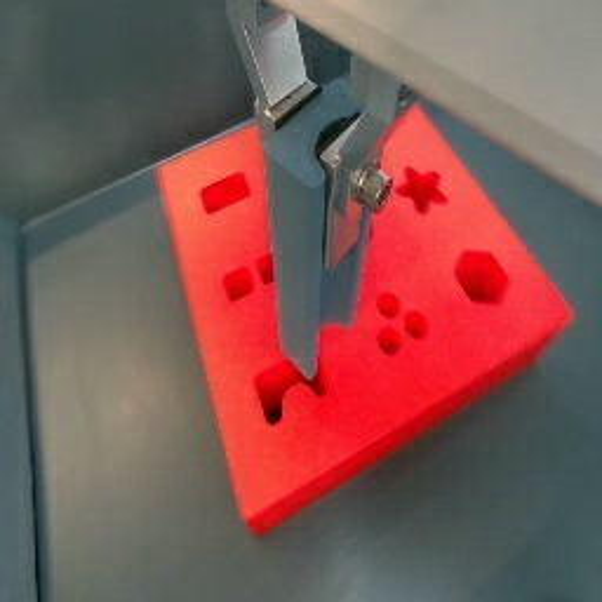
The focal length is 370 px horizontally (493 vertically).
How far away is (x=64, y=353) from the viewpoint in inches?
11.54

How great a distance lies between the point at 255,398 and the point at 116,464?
0.12m

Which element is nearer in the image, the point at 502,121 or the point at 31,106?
the point at 502,121

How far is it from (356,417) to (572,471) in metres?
0.16

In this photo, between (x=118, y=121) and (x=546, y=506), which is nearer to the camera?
(x=546, y=506)

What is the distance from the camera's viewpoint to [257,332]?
239 mm

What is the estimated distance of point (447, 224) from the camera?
0.882 ft

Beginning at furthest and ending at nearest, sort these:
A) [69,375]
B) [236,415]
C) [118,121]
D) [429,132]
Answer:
[118,121] > [429,132] > [69,375] > [236,415]

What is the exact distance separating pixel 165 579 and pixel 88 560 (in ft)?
0.17

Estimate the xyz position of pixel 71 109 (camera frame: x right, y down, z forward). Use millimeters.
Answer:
(-201, -130, 328)

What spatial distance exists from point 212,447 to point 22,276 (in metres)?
0.22

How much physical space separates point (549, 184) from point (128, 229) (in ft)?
1.32

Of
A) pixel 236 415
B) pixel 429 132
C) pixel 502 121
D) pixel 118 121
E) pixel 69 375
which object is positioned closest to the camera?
pixel 502 121

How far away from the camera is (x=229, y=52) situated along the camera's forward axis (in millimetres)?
364

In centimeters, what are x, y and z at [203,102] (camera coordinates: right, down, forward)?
(-9.4, -15.4, 37.8)

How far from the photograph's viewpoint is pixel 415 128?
1.028 feet

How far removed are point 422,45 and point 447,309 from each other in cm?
19.1

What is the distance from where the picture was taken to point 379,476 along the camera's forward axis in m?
0.25

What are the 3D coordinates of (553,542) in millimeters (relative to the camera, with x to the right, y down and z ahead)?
(161, 112, 225)

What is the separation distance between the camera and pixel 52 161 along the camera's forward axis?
0.34 meters

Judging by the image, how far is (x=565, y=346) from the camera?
0.28 meters

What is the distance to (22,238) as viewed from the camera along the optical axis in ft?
1.14
